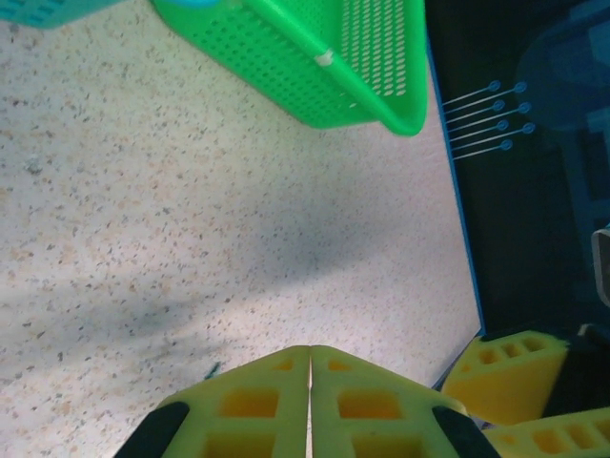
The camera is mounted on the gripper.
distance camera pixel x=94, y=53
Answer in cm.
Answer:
21.4 centimetres
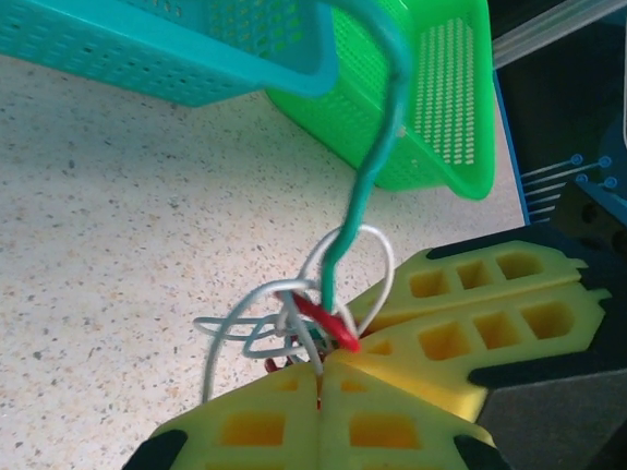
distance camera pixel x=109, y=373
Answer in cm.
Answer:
23.0 centimetres
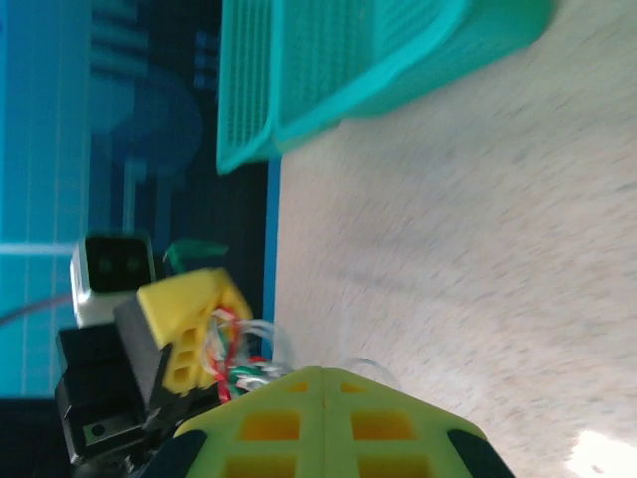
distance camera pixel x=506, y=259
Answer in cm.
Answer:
27.0 centimetres
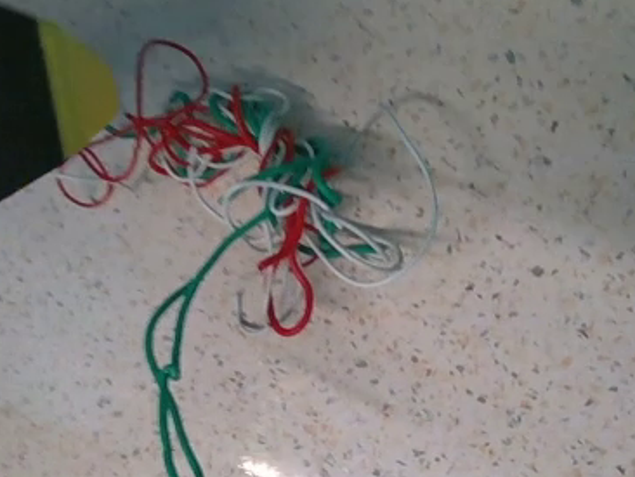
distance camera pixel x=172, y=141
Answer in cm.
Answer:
28.6 centimetres
